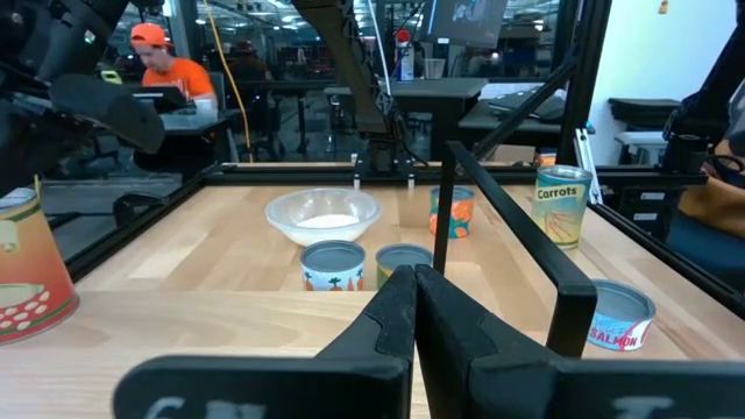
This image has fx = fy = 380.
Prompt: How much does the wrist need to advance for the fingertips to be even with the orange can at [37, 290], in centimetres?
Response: 13.1

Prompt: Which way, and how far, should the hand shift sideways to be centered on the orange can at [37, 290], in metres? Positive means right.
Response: -0.249

